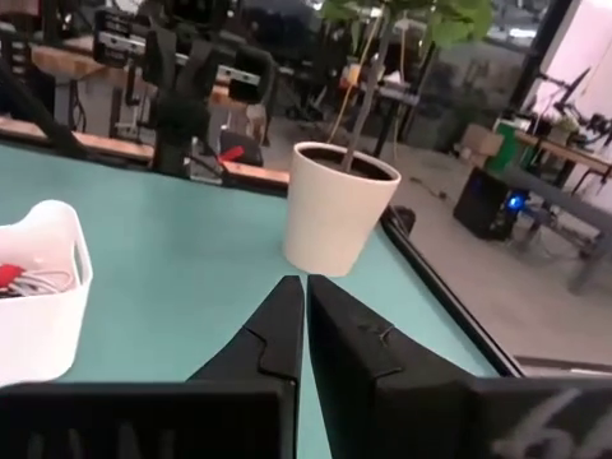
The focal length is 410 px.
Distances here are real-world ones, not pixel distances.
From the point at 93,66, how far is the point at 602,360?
106.23 inches

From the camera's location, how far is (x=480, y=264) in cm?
284.9

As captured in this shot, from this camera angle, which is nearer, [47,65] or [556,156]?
[47,65]

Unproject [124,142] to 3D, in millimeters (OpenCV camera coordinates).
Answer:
(-328, -158, 724)

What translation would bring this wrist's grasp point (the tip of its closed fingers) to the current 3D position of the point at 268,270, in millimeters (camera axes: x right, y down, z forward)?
(-48, 31, 385)

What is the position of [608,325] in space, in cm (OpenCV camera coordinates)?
(176.7, 56.4, 256.1)

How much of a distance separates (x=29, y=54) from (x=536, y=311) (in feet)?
9.134

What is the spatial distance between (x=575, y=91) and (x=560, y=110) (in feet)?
2.010

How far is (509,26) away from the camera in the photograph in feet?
16.424

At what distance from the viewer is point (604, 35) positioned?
4008mm

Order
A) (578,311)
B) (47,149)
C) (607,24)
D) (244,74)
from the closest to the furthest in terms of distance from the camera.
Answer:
(244,74) → (47,149) → (578,311) → (607,24)

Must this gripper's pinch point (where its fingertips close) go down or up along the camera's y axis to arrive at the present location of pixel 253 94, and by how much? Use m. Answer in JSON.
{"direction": "up", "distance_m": 0.168}

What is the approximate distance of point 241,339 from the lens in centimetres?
7.1

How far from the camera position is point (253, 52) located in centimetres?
45.0

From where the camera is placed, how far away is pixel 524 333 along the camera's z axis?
2.212m

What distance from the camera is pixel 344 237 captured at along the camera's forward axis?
1.624 ft

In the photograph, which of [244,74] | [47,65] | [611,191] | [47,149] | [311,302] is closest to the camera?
[311,302]

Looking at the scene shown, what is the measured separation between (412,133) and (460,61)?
0.987 meters

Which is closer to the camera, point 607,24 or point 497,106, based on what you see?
point 607,24

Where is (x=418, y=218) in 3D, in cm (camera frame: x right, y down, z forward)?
(87.2, -8.6, 332.5)

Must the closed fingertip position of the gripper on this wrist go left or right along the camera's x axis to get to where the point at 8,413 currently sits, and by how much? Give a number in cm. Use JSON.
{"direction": "left", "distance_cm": 2.6}

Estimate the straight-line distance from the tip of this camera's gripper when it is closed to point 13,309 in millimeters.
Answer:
214

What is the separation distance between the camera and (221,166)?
683mm

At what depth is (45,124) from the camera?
0.572 meters

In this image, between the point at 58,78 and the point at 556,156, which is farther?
the point at 556,156

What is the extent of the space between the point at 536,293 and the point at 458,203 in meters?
1.144

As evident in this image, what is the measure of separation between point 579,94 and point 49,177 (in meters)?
4.734
